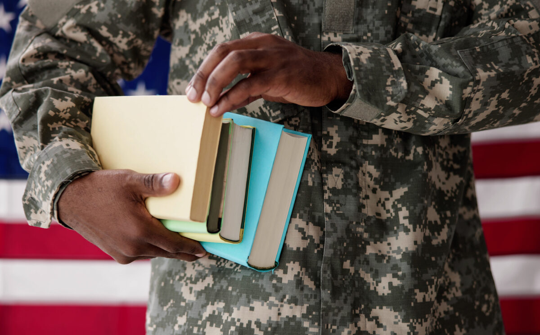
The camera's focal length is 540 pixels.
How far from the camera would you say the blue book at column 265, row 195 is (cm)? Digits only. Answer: 71.1
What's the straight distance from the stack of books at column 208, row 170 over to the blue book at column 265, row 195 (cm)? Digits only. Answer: 9.7
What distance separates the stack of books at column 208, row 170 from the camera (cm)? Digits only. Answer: 65.0
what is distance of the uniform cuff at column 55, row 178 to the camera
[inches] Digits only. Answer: 28.6
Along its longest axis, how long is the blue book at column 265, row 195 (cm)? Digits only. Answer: 19.2
